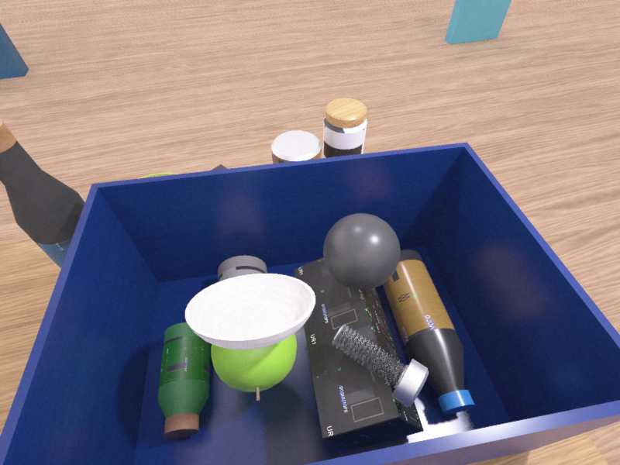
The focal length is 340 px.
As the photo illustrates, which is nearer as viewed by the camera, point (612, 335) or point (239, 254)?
point (612, 335)

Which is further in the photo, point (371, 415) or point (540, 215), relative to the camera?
point (540, 215)

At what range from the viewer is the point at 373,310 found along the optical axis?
1.088 feet

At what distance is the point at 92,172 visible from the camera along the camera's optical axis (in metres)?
1.70

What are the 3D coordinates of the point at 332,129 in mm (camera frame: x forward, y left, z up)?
(463, -30, 139)

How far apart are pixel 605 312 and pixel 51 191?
1.57 metres

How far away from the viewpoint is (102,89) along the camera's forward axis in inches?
88.15

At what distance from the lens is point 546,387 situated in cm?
28.8

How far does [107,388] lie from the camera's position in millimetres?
292

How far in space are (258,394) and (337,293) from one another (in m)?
0.11

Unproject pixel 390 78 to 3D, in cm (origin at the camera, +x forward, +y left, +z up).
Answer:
(231.5, -54.3, 104.1)

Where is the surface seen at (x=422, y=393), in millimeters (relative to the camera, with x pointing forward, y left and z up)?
(359, -118, -169)

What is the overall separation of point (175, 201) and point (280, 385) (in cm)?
22.2

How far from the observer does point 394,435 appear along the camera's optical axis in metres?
0.30

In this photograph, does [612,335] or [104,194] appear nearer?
[612,335]

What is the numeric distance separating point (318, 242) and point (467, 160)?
0.640ft

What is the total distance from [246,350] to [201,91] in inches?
90.09

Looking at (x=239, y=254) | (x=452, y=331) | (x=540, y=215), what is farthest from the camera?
(x=540, y=215)

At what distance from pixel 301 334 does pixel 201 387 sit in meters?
0.12

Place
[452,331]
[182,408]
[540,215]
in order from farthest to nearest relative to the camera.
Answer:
[540,215], [452,331], [182,408]

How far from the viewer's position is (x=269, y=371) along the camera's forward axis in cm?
27.8

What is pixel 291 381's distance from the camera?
0.37 meters

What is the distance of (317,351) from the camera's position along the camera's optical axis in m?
0.30
